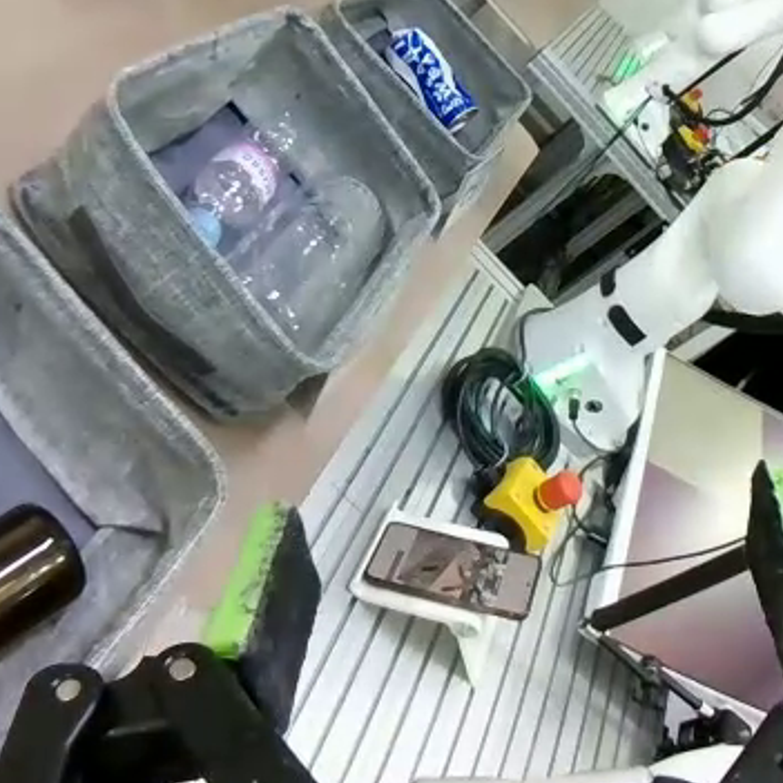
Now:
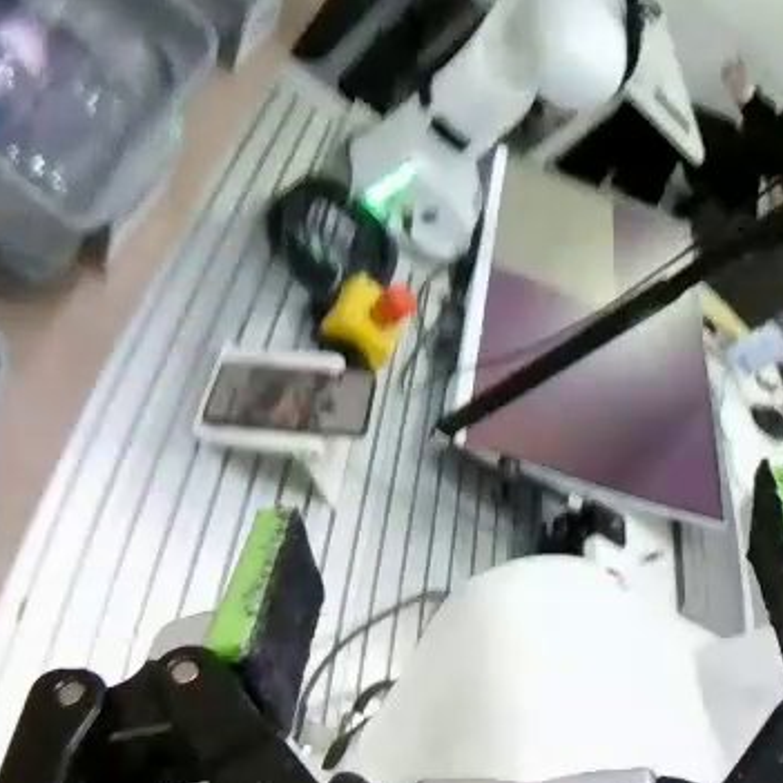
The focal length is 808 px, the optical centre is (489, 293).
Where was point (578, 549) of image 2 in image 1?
[703, 749]
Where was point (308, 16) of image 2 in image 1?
[507, 191]
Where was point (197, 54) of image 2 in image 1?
[415, 213]
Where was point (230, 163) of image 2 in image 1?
[412, 326]
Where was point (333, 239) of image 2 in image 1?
[500, 416]
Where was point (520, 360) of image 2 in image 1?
[668, 560]
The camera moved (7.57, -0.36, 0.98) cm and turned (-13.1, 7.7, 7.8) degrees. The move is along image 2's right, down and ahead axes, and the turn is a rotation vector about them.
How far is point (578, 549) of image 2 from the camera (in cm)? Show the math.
Match in image 1: (703, 749)
Lens distortion: too large to triangulate
Estimated depth ≈ 84.2 cm
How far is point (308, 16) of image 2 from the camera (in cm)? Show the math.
Match in image 1: (507, 191)
Lens distortion: too large to triangulate
Estimated depth ≈ 90.6 cm
